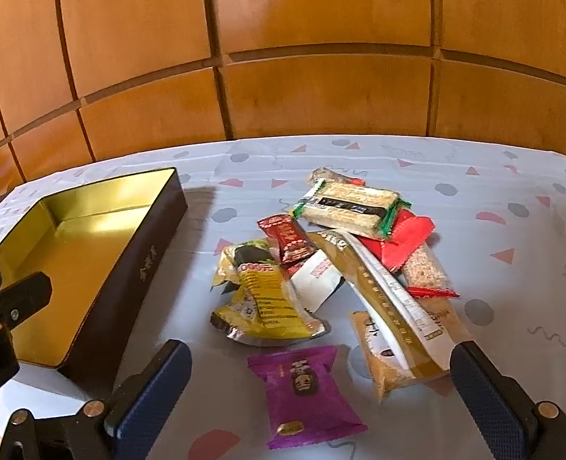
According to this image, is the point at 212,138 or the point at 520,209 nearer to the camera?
the point at 520,209

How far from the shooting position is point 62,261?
33.9 cm

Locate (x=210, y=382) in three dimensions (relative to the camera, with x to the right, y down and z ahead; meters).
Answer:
(-0.054, 0.106, 0.196)

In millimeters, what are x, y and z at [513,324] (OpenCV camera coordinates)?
(186, 75, 193)

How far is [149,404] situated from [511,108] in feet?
2.210

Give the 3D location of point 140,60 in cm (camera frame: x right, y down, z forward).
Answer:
(-29.7, -34.3, 51.5)

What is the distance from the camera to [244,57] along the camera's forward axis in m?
0.506

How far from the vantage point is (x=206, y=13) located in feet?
1.477

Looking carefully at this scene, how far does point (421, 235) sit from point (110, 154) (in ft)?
2.319

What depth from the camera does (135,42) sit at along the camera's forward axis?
0.490 metres

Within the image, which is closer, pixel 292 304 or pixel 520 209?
pixel 292 304

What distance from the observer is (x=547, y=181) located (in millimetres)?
359

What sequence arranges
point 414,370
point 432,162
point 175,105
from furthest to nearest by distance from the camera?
point 175,105, point 432,162, point 414,370

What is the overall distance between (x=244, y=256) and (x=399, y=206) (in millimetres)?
138

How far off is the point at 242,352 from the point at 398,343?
0.113 metres

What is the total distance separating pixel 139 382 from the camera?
76 millimetres

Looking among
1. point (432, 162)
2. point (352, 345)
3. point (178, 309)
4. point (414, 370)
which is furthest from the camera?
point (432, 162)

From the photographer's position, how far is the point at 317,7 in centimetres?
42.3

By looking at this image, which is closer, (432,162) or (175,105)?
(432,162)

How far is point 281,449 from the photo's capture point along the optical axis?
0.505ft

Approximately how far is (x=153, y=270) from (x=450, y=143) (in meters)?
0.503

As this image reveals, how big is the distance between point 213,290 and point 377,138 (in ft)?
1.291

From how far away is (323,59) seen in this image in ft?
1.583
